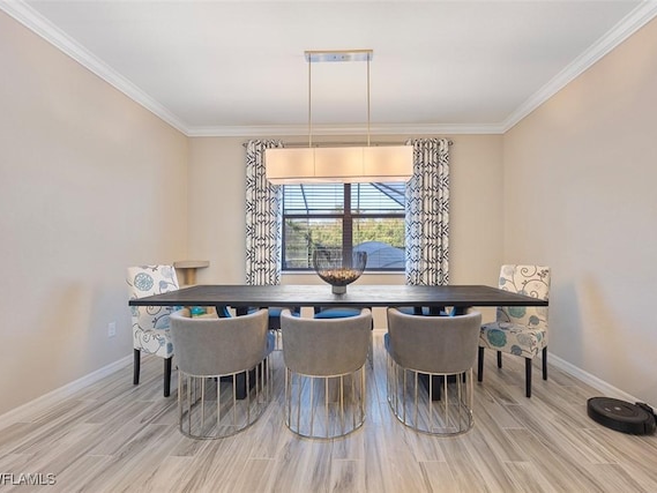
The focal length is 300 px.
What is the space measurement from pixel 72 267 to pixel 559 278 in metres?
4.27

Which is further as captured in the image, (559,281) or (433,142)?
(433,142)

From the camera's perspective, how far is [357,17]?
6.87 ft

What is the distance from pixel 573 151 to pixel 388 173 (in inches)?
68.9

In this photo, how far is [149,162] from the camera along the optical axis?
11.4 feet

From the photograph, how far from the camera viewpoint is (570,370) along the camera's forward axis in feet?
8.55

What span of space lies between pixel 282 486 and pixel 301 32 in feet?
9.53

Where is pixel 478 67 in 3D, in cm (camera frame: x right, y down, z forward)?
(137, -162, 262)

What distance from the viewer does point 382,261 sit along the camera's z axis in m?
4.17

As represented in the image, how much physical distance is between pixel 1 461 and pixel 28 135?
6.59ft

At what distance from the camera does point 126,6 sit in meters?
2.07

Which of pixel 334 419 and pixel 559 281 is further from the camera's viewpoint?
pixel 559 281

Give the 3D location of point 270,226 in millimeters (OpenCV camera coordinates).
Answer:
(-753, -262, 4035)

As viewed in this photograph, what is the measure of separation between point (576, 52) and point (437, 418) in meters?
3.12

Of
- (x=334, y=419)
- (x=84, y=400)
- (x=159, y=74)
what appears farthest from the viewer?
(x=159, y=74)

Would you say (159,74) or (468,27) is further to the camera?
(159,74)

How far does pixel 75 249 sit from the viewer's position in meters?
2.53

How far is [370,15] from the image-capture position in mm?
2068

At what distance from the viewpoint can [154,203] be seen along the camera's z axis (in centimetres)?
354

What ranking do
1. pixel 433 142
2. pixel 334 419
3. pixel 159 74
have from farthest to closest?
1. pixel 433 142
2. pixel 159 74
3. pixel 334 419

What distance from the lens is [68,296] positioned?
2459 millimetres

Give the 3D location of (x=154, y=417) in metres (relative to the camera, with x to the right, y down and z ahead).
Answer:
(-1.20, 1.18, 2.14)

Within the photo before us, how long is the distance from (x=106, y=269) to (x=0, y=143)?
1.19 metres
